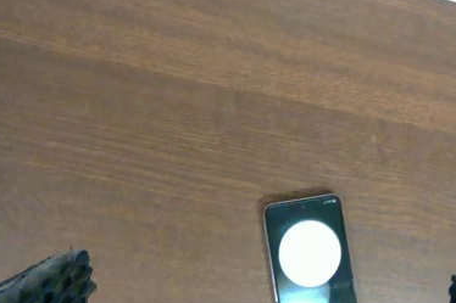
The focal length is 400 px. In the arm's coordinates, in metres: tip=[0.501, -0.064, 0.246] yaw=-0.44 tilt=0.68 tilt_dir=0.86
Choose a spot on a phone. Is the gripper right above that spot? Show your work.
Phone: pixel (311, 271)
Spot straight below the gripper: (217, 232)
Gap right in the image ~ 0.082 m
Gap up in the image ~ -0.033 m
Image right, in the arm's axes = (cos(yaw), sin(yaw)) = (cos(-0.44), sin(-0.44)) = (0.905, -0.426)
Image up, in the arm's axes = (-sin(yaw), cos(yaw)) = (0.426, 0.905)
Move = gap right * image right + gap up * image up = 0.082 * (0.905, -0.426) + (-0.033) * (0.426, 0.905) = (0.060, -0.065) m
Target = tip + move = (0.501, -0.064) + (0.060, -0.065) = (0.561, -0.129) m
Distance to move = sqrt(0.060**2 + (-0.065)**2) = 0.088 m
Lined up (within 0.02 m)? 0.088 >= 0.02, so no
